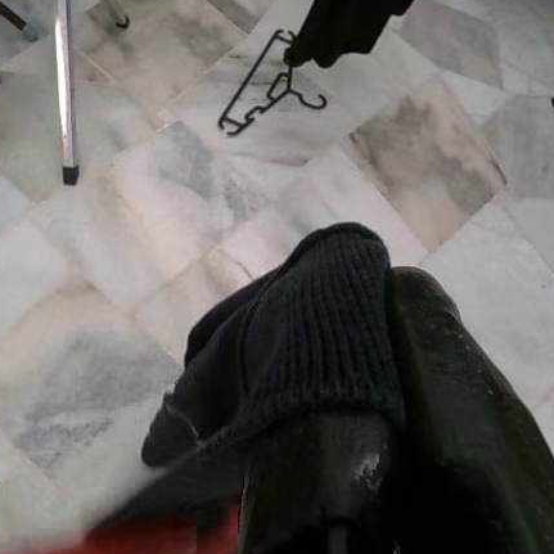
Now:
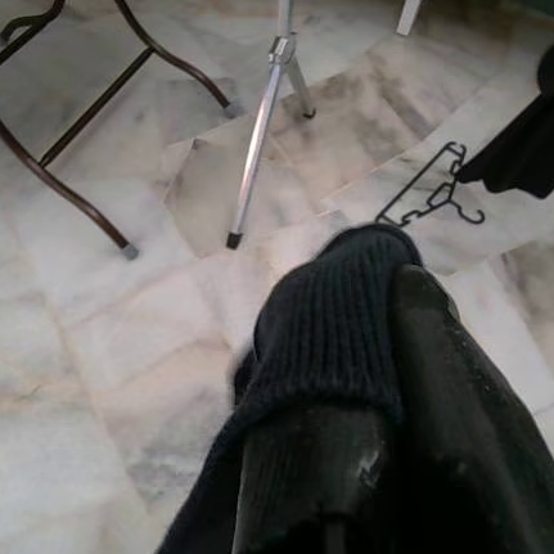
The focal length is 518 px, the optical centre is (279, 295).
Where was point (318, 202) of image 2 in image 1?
[154, 117]
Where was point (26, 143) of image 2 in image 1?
out of view
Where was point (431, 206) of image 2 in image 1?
[272, 99]
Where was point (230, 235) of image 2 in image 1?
[65, 171]
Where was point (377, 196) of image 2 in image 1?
[215, 98]
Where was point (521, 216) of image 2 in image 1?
[360, 94]
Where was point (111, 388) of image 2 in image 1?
out of view
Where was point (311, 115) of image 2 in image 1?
[125, 23]
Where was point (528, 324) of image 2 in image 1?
[387, 196]
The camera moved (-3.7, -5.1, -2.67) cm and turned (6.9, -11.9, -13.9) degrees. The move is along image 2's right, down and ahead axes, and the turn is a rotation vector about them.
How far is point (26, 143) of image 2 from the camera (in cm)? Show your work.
Match in image 1: out of view, so can't triangulate
Depth ≈ 110.6 cm
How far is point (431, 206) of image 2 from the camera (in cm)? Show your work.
Match in image 1: (272, 99)
Lens distortion: small
Corrected for the turn = (272, 99) rotated by (-6.9, 11.9, 13.9) degrees = (418, 180)
Parallax in y = 180 - 206 = -26 px
Pixels from centre = 180 - 295 = -115 px
Depth = (focal length × move down - pixels from centre × move ahead) / parallax = (518 × (-5.1) - (-115) × (-2.67)) / (-26) = (-2641.8 - 307.05) / (-26) = -2948.85 / (-26) = 113.4 cm
